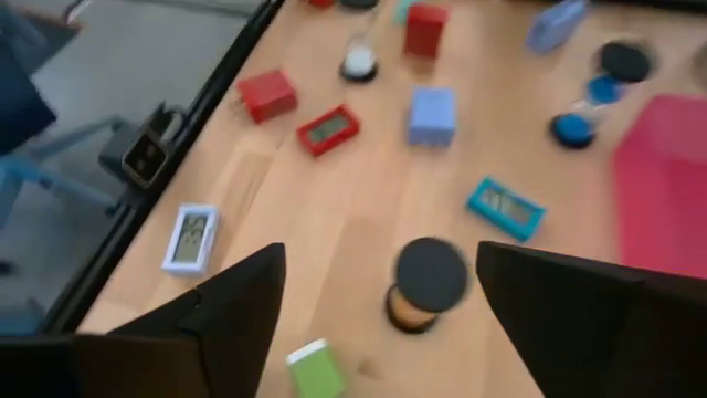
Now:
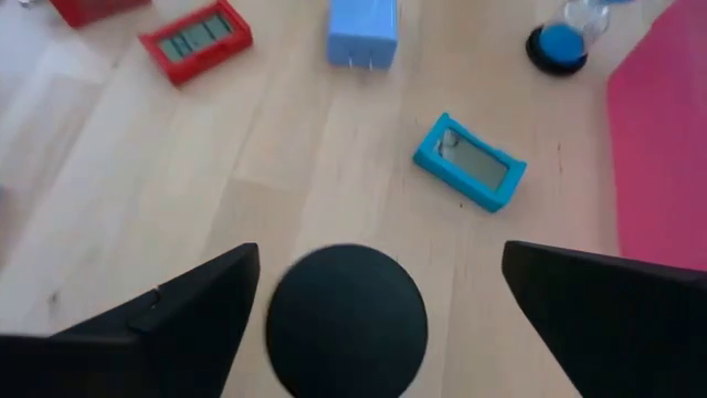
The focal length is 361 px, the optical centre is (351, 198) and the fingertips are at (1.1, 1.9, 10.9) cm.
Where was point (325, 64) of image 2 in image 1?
[407, 143]
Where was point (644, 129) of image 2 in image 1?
[633, 189]
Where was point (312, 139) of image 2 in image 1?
[398, 191]
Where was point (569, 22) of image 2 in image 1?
[577, 114]
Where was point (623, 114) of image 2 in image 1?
[622, 178]
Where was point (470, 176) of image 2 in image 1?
[505, 217]
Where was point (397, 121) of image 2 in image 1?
[455, 179]
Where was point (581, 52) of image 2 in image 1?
[587, 134]
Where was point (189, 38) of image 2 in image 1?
[323, 129]
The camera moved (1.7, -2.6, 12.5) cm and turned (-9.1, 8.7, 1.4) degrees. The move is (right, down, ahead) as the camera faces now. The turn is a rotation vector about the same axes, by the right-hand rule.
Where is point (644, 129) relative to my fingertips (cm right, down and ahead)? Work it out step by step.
Match in image 1: (633, 189)
Lens distortion: small
Corrected for the turn = (633, 189) rotated by (9.1, -8.7, -1.4) degrees = (556, 129)
Disparity in x = 556 - 644 = -88 px
Pixels from centre = 556 - 351 = 205 px
Depth = (focal length * move right - pixels from centre * move ahead) / disparity = (361 * 1.7 - 205 * 12.5) / (-88) = (613.7 - 2562.5) / (-88) = -1948.8 / (-88) = 22.1 cm
Right of the camera ≈ 18.2 cm
Down from the camera ≈ -4.3 cm
From the fingertips = (right, down, depth) - fingertips = (18.2, -4.3, 22.1) - (1.1, 1.9, 10.9) = (17.1, -6.2, 11.2) cm
Between the fingers? no
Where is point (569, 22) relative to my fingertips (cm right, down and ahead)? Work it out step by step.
Match in image 1: (577, 114)
Lens distortion: small
Corrected for the turn = (577, 114) rotated by (9.1, -8.7, -1.4) degrees = (513, 55)
Disparity in x = 513 - 569 = -56 px
Pixels from centre = 513 - 351 = 162 px
Depth = (focal length * move right - pixels from centre * move ahead) / disparity = (361 * 1.7 - 162 * 12.5) / (-56) = (613.7 - 2025) / (-56) = -1411.3 / (-56) = 25.2 cm
Right of the camera ≈ 15.4 cm
Down from the camera ≈ -12.4 cm
From the fingertips = (right, down, depth) - fingertips = (15.4, -12.4, 25.2) - (1.1, 1.9, 10.9) = (14.3, -14.3, 14.3) cm
Between the fingers? no
